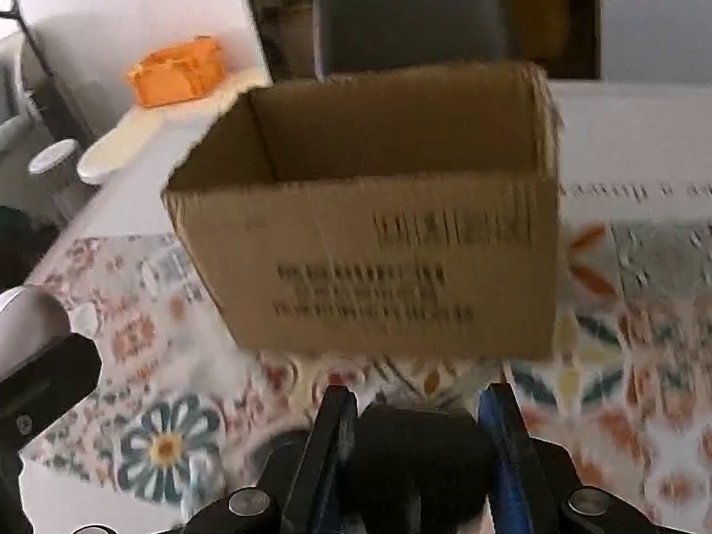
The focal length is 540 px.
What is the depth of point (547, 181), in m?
0.245
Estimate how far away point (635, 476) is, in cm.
28.1
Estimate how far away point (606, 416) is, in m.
0.315
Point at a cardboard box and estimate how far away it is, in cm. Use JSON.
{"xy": [353, 214], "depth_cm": 27.9}
